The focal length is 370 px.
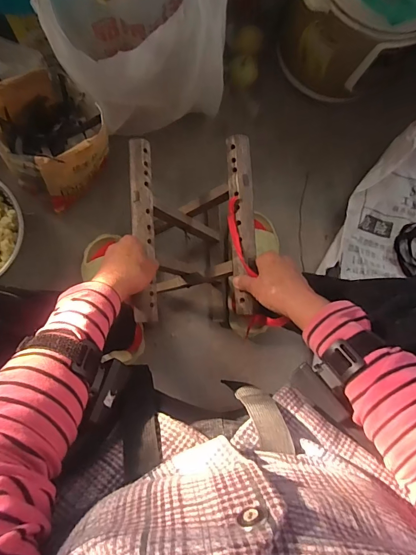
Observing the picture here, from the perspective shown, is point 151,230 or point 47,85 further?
point 47,85

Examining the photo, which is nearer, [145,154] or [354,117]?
[145,154]

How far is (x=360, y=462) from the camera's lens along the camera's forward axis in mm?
384

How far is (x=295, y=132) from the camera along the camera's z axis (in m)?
0.900

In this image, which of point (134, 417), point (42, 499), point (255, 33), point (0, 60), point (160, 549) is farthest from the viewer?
point (255, 33)

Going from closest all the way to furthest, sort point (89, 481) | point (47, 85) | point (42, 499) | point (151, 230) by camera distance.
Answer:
point (42, 499)
point (89, 481)
point (151, 230)
point (47, 85)

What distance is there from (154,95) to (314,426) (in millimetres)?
616

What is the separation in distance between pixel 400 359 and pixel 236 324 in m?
0.423

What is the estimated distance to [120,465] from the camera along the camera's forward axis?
33.1 cm

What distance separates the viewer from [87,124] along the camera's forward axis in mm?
628

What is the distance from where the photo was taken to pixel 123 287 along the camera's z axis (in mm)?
422

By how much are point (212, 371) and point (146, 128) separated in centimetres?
53.9

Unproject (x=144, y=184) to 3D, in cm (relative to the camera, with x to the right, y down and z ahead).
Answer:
(-9.6, -13.8, 54.0)

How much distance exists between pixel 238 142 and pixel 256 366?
1.503 ft

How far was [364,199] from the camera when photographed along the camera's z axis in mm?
843

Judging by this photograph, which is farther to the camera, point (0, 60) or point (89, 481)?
point (0, 60)

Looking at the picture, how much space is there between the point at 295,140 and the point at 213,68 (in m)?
0.326

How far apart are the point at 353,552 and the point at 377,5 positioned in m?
0.782

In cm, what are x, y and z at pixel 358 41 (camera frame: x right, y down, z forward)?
(27.6, -43.9, 70.9)

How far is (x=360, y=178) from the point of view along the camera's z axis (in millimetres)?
861

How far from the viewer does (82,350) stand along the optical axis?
354 mm

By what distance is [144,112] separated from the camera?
739mm

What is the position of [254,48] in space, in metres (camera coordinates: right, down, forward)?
(0.103, -0.530, 0.861)
